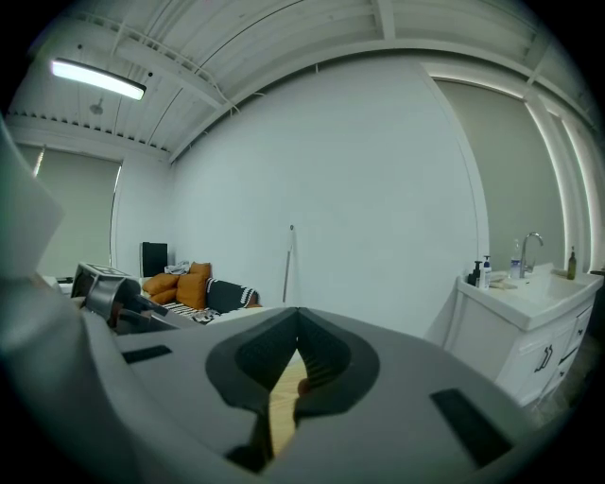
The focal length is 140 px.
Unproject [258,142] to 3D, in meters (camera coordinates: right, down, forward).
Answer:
(-0.392, -0.881, 1.106)

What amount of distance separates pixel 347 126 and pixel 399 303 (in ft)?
3.740

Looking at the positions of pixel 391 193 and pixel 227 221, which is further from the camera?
pixel 227 221

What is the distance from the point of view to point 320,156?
864 millimetres

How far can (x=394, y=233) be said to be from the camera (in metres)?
0.685

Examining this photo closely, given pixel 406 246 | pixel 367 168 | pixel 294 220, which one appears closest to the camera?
pixel 406 246

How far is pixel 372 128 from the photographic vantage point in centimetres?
71.3

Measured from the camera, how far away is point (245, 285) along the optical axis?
113.9cm

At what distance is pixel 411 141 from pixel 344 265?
2.784 feet

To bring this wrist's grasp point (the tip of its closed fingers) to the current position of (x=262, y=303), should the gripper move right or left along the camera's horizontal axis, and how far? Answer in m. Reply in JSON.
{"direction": "left", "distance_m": 0.311}

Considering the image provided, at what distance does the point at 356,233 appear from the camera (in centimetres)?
77.4

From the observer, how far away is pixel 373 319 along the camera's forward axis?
71.4cm

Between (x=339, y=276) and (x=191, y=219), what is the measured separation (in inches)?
75.54

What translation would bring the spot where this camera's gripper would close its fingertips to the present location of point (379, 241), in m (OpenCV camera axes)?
(0.424, -0.048, 0.613)

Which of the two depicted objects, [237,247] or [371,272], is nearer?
[371,272]

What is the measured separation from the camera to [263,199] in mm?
1059

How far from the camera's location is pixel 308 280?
2.935ft

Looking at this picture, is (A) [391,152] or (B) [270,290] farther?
(B) [270,290]

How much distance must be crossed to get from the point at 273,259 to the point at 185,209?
172.9 centimetres

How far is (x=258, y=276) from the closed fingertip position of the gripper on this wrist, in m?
1.048

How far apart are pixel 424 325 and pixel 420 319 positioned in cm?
5.1

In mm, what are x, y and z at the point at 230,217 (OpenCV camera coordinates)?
(-664, -209, 1229)

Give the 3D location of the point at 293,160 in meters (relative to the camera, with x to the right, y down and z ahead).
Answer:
(-0.064, -0.579, 0.950)

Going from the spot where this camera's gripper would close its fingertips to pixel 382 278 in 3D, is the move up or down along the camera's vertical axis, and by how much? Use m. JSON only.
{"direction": "down", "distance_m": 0.153}

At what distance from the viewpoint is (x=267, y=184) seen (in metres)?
1.043

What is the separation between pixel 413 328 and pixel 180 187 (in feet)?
10.664

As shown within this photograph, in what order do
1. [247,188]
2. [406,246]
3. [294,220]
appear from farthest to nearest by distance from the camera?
[247,188]
[294,220]
[406,246]
